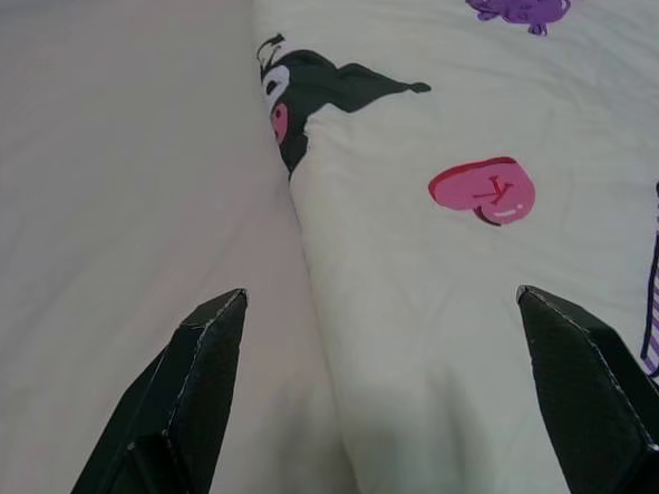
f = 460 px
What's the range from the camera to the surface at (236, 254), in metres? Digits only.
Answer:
0.360
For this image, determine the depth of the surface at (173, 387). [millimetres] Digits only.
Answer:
74
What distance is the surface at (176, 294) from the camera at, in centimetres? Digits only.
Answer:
34.4
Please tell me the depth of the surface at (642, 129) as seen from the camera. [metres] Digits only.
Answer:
0.318
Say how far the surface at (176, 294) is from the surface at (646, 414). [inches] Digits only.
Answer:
12.6
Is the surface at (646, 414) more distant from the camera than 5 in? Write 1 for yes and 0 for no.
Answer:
0
